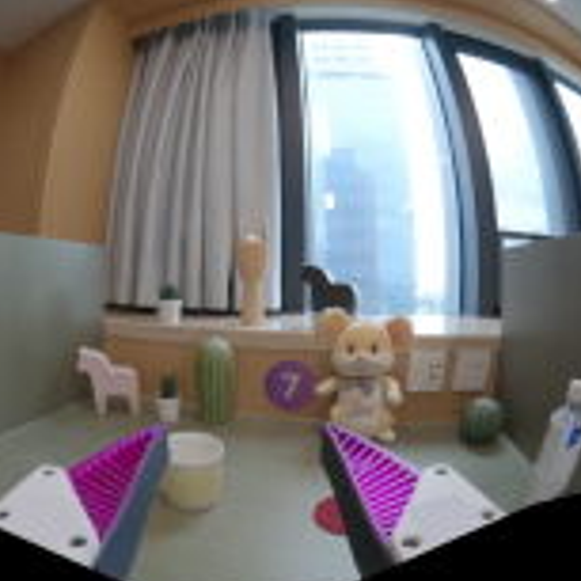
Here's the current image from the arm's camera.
Q1. Which is farther from the spot the photo was taken from, the point at (271, 484) or the teddy bear? (Use "skip" if it's out of view.)
A1. The teddy bear.

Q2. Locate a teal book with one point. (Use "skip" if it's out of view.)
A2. skip

Q3. Which is the more distant of the point at (328, 168) and the point at (100, 301)?
A3. The point at (328, 168).

